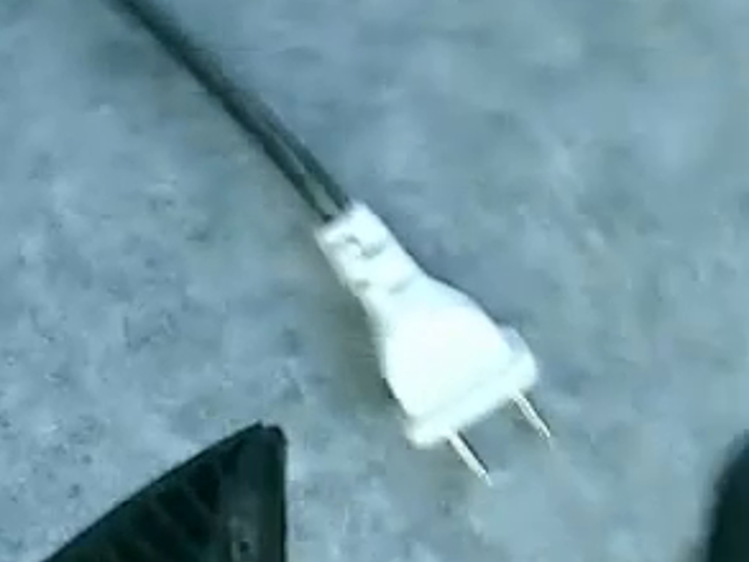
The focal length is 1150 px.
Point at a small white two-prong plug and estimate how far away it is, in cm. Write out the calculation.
Pixel: (451, 364)
Endpoints: (378, 362), (486, 314)
Apparent size = sqrt((486 - 378)**2 + (362 - 314)**2) = 118 px
Real size ~ 1.8 cm
Depth = focal length * real size / apparent size = 1150 * 1.8 / 118 = 17.5 cm
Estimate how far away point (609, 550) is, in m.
0.204
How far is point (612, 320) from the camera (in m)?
0.191
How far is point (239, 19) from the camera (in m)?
0.173
